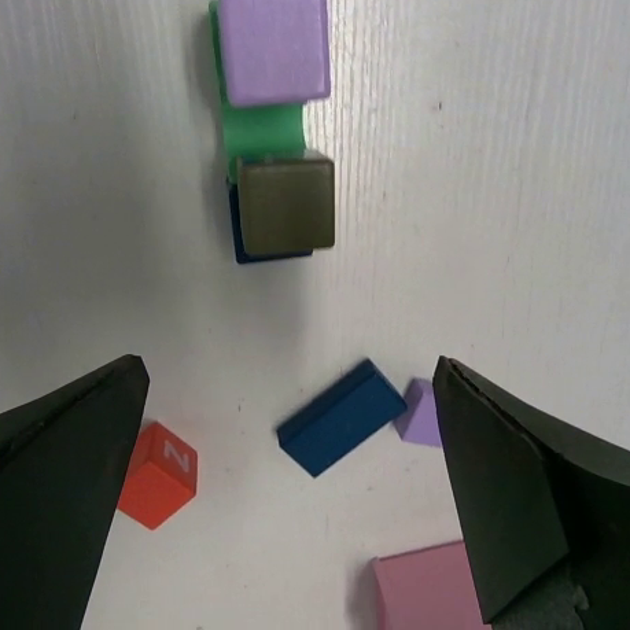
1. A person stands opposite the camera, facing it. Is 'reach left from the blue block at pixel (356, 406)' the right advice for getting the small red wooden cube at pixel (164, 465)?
No.
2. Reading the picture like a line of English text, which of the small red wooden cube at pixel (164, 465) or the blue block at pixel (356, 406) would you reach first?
The small red wooden cube.
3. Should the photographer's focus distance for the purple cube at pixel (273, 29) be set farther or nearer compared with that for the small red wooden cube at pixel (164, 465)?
Nearer.
